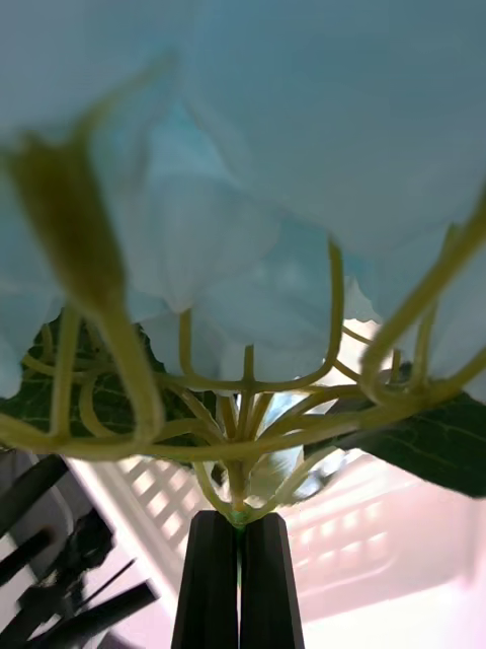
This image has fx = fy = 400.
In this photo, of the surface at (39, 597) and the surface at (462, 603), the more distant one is the surface at (39, 597).
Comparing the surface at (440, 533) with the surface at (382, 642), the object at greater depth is the surface at (382, 642).
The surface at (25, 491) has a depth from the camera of 57.1 cm.
